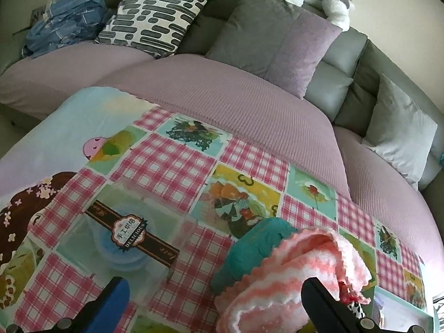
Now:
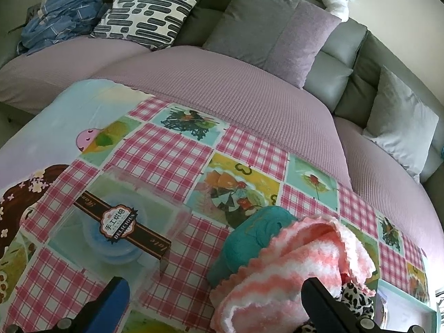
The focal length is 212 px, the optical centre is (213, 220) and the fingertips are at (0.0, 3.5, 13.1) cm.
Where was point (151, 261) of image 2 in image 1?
[159, 269]
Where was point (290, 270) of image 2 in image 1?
[289, 276]
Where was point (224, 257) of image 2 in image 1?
[228, 265]
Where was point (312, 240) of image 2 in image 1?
[310, 250]
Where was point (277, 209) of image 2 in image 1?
[277, 221]
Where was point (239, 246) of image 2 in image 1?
[242, 256]
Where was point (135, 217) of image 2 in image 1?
[145, 226]
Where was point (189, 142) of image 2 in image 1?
[193, 153]
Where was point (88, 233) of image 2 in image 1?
[98, 241]
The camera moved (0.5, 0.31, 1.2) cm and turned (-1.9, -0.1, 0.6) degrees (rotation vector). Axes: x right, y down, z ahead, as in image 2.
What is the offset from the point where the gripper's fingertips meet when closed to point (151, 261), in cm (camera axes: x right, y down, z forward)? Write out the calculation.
Same point in image 1: (159, 269)
Lens distortion: too large to triangulate
Depth ≈ 15.4 cm
Right of the camera ≈ -4.7 cm
Down from the camera ≈ 3.2 cm
Offset = (right, down, depth) - fingertips = (-4.7, 3.2, 15.4) - (0.0, 3.5, 13.1) = (-4.7, -0.3, 2.3) cm
Between the fingers? no
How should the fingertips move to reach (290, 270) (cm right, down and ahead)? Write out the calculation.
Same point in image 1: (289, 276)
Lens distortion: small
Without the rotation = (289, 276) rotated by (1.9, 0.1, -0.6) degrees = (289, 268)
Parallax in y = 268 - 270 = -2 px, too small to triangulate
Depth ≈ 11.6 cm
Right of the camera ≈ 4.5 cm
Down from the camera ≈ 2.9 cm
Offset = (right, down, depth) - fingertips = (4.5, 2.9, 11.6) - (0.0, 3.5, 13.1) = (4.5, -0.6, -1.5) cm
Between the fingers? maybe
